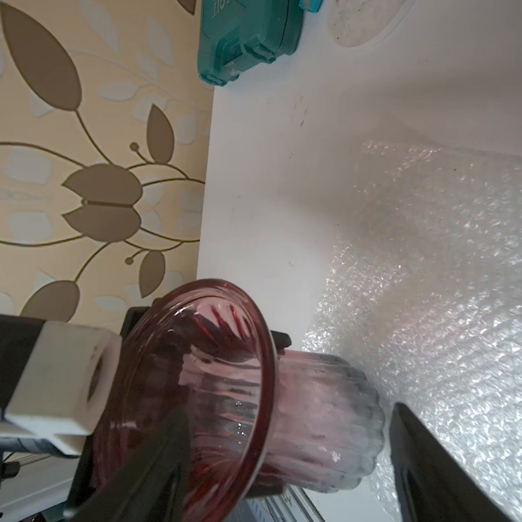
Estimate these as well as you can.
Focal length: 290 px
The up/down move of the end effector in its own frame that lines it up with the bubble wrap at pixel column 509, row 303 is 3 cm down.
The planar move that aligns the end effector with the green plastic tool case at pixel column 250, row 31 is 5 cm left and 16 cm up.
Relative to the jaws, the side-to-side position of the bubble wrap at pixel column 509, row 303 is 15 cm right.
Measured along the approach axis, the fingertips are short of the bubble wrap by 10 cm.
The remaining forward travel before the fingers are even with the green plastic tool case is 39 cm.
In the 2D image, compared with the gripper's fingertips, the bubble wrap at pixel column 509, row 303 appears higher.
